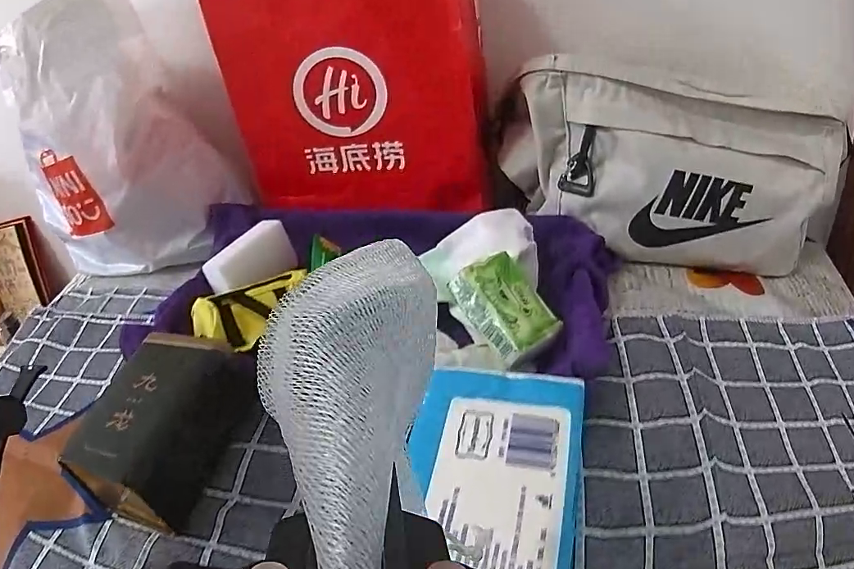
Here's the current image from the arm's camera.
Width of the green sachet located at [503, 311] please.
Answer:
Around 0.074 metres, I'd say.
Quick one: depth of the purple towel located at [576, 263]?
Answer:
Looks like 0.369 metres.
